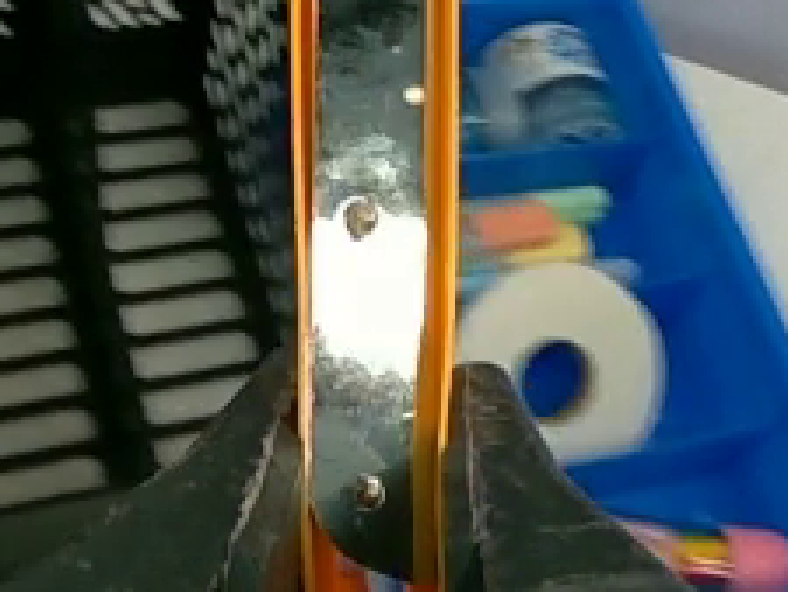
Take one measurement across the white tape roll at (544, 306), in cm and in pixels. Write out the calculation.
Actual size ≈ 10.3 cm
Opposite edges: (500, 281), (649, 430)
Size in pixels = sqrt((649 - 500)^2 + (430 - 281)^2) = 211 px
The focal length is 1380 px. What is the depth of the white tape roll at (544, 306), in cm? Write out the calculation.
Distance = focal length * actual size / size in pixels = 1380 * 10.3 / 211 = 67.4 cm
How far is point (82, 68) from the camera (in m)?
0.685
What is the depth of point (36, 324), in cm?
64.2
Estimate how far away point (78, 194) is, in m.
0.673
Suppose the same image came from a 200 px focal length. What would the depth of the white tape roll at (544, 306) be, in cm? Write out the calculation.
Distance = focal length * actual size / size in pixels = 200 * 10.3 / 211 = 9.8 cm
